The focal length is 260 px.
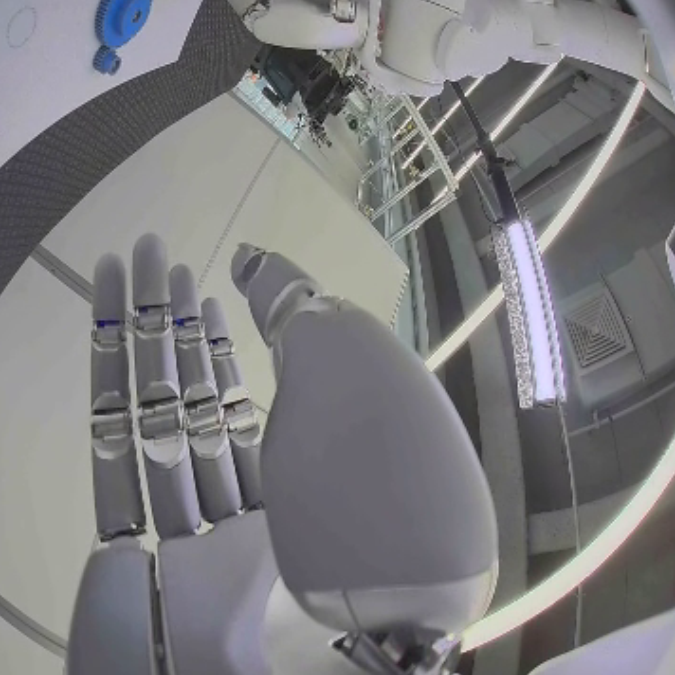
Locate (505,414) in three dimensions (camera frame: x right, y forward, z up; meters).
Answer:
(1.415, 1.892, -0.479)

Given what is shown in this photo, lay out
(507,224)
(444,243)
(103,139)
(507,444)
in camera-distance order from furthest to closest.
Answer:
(444,243), (507,444), (507,224), (103,139)

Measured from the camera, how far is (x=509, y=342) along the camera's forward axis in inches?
82.47

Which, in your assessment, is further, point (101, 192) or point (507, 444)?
point (507, 444)

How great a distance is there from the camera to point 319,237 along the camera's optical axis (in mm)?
1346

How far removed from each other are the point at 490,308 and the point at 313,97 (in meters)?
1.727

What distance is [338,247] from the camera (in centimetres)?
140.7

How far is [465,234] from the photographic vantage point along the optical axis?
111.10 inches

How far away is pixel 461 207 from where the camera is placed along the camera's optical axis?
300.5cm

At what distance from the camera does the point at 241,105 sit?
3.259ft

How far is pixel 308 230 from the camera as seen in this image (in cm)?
130.9

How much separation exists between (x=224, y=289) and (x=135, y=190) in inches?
22.41

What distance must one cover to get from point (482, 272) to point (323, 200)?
1975 millimetres

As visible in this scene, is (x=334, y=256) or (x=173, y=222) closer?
(x=173, y=222)

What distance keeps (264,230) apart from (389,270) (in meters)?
0.795

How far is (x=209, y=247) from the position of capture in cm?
108.0

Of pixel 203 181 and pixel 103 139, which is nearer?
pixel 103 139

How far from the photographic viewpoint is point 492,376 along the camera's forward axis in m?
2.115

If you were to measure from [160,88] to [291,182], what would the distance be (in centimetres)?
102.8

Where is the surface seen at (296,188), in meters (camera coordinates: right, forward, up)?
(-0.192, 1.237, 0.618)

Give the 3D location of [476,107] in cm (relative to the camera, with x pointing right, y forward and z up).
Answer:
(213.1, 296.7, 264.6)

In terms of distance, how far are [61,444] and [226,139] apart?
1.309 m

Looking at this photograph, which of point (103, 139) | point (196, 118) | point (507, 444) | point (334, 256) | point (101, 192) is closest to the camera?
point (103, 139)
